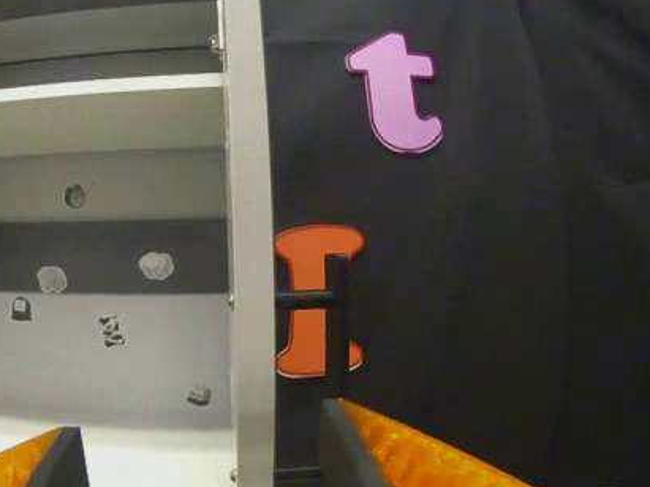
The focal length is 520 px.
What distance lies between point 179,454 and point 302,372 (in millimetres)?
395

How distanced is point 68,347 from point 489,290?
0.726 m

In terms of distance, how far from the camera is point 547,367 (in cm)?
91.6

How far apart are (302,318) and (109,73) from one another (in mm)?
568

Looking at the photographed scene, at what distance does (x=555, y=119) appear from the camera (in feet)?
3.156

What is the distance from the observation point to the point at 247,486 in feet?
0.596

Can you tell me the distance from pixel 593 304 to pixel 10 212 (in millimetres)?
1026

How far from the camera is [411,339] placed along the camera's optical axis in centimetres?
90.3

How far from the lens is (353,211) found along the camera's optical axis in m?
0.895

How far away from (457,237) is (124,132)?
0.621 metres

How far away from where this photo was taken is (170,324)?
674mm

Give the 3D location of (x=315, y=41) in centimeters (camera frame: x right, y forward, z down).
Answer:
(-0.2, 90.9, -43.5)

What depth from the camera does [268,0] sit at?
91.4 cm

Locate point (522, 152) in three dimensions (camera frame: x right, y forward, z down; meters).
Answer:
(0.401, 0.945, -0.191)

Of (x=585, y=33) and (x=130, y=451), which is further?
(x=585, y=33)

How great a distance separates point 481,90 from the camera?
950 millimetres

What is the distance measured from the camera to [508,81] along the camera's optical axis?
3.149 ft

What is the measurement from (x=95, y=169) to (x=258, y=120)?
0.568 meters

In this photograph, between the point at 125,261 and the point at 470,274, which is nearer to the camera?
the point at 125,261

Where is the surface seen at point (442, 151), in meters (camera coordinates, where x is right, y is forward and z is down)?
(0.225, 0.923, -0.189)

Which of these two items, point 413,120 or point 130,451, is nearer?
point 130,451
